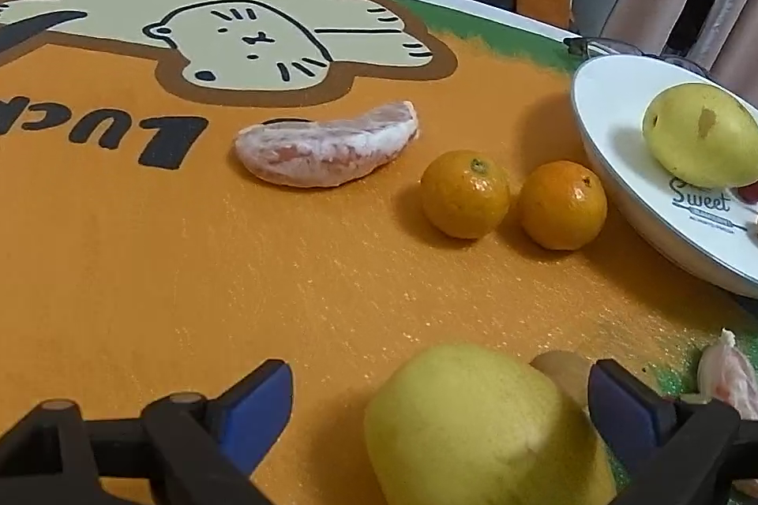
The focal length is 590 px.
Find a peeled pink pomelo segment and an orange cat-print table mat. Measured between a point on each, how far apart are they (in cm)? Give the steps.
Peeled pink pomelo segment: at (325, 152), depth ≈ 24.6 cm
Orange cat-print table mat: at (53, 271), depth ≈ 19.0 cm
Difference in the image plane ≈ 11.2 cm
Depth difference = 24.6 - 19.0 = 5.6 cm
Distance = √(difference in the image plane² + depth difference²) = √(11.2² + 5.6²) = 12.5 cm
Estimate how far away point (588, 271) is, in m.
0.27
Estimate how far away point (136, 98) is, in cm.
27.2
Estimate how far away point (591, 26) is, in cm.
70.4
